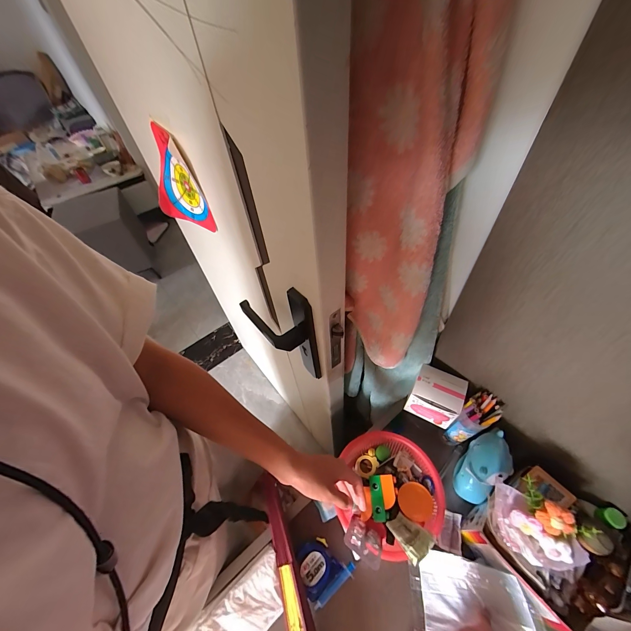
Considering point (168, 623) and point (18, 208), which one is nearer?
point (18, 208)

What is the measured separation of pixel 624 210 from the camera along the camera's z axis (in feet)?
0.738

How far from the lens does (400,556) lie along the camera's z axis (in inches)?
16.12

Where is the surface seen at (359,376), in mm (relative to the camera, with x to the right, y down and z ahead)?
(99, 138, 632)

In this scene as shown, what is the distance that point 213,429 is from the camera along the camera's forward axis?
1.212 ft

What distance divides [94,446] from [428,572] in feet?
1.672

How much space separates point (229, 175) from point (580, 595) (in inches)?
27.52

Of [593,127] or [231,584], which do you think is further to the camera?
[231,584]

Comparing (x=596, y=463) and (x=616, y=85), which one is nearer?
(x=616, y=85)

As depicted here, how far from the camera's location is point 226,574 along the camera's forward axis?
0.442 m

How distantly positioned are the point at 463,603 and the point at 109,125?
266.9 centimetres

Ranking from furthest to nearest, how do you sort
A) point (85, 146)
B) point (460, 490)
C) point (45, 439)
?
point (85, 146) → point (460, 490) → point (45, 439)

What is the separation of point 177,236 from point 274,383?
1342 mm

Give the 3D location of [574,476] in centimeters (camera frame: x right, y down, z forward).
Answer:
(38.3, 23.9, 41.2)

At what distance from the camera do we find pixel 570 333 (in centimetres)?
30.8

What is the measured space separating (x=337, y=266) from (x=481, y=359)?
26.9cm

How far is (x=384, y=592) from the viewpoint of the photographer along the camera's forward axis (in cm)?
44.5

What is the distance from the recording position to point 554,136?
0.764ft

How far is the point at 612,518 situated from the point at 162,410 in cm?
60.5

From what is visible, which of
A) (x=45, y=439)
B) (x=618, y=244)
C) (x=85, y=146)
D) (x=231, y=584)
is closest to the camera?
(x=45, y=439)

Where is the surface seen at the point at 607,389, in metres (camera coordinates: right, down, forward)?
(0.324, 0.082, 0.309)

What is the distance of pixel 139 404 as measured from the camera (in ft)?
1.067

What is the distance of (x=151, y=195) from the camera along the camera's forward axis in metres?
1.874
